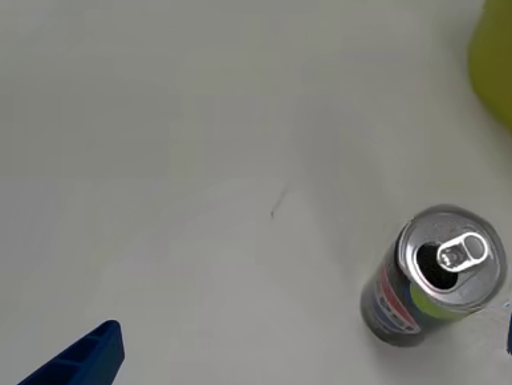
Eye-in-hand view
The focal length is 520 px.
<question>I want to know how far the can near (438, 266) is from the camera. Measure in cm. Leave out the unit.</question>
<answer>24.1</answer>
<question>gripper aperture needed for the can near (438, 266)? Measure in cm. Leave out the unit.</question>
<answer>4.6</answer>
